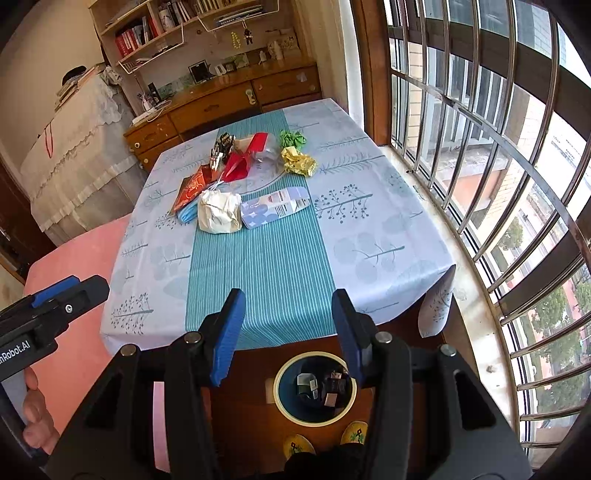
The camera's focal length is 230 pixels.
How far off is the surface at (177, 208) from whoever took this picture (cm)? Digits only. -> 44.9
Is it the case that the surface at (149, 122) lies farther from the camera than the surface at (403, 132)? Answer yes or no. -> yes
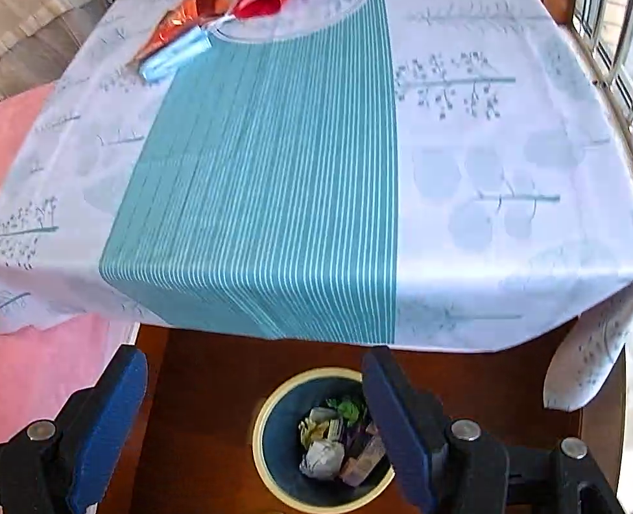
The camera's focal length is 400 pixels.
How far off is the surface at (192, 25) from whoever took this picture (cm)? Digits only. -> 36.9
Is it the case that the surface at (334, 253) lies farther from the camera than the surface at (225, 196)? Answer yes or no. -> no
